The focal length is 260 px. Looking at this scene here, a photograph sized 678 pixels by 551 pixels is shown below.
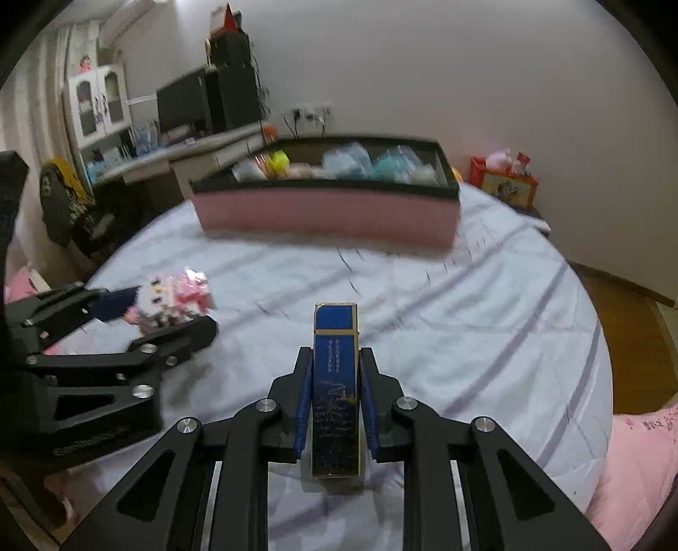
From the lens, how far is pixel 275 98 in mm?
1158

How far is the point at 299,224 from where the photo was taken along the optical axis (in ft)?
0.806

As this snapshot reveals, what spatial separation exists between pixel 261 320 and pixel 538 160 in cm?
154.6

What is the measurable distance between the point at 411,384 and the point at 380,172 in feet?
0.739

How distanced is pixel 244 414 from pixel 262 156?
331 millimetres

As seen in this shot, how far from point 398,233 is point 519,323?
0.416 ft

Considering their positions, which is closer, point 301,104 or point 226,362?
point 226,362

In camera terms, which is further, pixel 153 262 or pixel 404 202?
pixel 153 262

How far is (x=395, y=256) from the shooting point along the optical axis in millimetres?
211

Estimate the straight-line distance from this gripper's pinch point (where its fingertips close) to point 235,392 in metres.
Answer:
0.059

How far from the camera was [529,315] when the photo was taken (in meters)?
0.148

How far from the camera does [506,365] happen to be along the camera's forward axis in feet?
0.408

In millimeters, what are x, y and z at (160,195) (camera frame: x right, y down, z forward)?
(-1644, -903, 1961)

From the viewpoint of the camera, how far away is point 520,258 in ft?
0.650

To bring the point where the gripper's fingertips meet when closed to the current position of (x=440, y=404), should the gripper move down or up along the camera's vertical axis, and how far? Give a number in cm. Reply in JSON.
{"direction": "down", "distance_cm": 2.1}

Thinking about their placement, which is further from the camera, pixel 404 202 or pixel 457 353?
pixel 404 202

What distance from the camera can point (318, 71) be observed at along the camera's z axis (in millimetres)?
1001

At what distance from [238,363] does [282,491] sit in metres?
0.079

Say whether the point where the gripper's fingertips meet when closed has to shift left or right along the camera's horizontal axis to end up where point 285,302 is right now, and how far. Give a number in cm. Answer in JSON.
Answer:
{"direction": "left", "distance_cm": 3.5}

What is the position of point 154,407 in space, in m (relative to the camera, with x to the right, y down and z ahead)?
(-0.066, 0.043, 0.073)

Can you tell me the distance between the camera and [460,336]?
0.476 feet

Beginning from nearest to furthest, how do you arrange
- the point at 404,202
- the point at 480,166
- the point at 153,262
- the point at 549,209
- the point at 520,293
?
1. the point at 520,293
2. the point at 404,202
3. the point at 153,262
4. the point at 480,166
5. the point at 549,209

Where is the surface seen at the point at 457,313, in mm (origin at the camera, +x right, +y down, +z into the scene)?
(82, 15, 159)

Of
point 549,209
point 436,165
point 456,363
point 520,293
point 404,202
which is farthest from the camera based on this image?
point 549,209

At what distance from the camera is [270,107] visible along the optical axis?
3.930 feet

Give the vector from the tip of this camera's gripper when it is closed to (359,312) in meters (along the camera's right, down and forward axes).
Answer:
(0.016, -0.022, 0.040)
